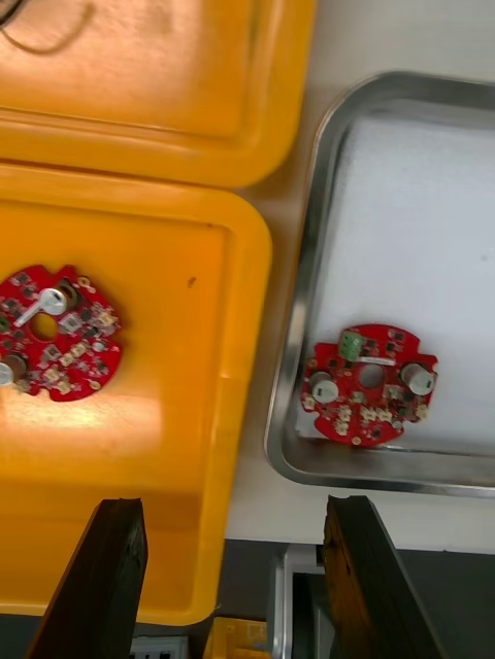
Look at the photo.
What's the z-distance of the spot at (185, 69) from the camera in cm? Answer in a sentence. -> The estimated depth of the spot at (185, 69) from the camera is 21.1 centimeters.
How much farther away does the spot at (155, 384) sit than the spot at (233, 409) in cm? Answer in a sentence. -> From the camera, the spot at (155, 384) is more distant than the spot at (233, 409) by 7.0 centimeters.
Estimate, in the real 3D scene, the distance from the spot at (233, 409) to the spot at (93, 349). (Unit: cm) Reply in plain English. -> Straight-line distance, the spot at (233, 409) to the spot at (93, 349): 10.3 centimeters.
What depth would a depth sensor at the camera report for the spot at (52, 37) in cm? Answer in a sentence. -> The spot at (52, 37) appears at a camera distance of 20.4 centimeters.
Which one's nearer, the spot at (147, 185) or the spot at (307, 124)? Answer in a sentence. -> Of the spot at (147, 185) and the spot at (307, 124), the shallower in depth is the spot at (147, 185).
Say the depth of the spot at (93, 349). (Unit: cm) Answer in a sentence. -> In this image, the depth of the spot at (93, 349) is roughly 25.9 centimeters.
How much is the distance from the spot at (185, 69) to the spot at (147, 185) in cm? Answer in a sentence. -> In the real scene, the spot at (185, 69) and the spot at (147, 185) are separated by 8.5 centimeters, point to point.
